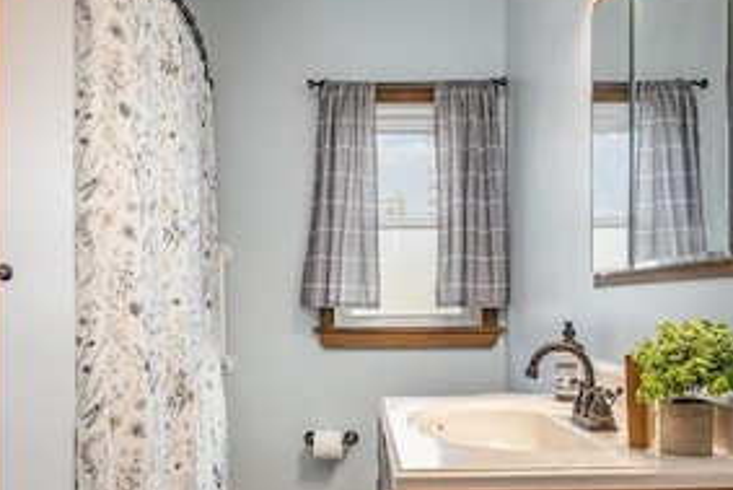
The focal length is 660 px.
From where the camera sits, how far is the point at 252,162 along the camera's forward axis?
2.81 m

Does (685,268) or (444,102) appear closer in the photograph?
(685,268)

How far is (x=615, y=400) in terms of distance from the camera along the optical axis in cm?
145

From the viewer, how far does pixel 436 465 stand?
96 centimetres

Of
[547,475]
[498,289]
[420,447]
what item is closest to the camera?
[547,475]

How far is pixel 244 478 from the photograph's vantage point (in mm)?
2659

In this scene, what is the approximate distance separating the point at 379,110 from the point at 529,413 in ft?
5.30

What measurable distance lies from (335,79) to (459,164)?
0.63m

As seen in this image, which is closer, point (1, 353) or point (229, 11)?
point (1, 353)

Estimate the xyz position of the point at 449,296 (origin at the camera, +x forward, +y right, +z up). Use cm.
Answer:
(268, 34, -23)

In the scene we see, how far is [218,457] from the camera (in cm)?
244

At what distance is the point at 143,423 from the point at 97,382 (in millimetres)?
196

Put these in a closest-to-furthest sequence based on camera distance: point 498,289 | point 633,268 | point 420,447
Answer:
point 420,447 < point 633,268 < point 498,289

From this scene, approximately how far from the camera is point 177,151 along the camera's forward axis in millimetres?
2042

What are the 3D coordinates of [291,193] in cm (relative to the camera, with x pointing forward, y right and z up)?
(280, -31, 20)

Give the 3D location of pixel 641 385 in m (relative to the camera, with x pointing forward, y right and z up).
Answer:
(1.10, 0.47, -0.24)

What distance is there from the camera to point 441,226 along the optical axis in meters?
2.74

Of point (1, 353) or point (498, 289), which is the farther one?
point (498, 289)

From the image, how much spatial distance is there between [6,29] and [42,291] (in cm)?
42

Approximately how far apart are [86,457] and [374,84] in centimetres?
192

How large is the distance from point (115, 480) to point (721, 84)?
4.76 feet

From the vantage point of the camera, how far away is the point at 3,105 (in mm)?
1027

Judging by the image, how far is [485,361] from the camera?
273 centimetres
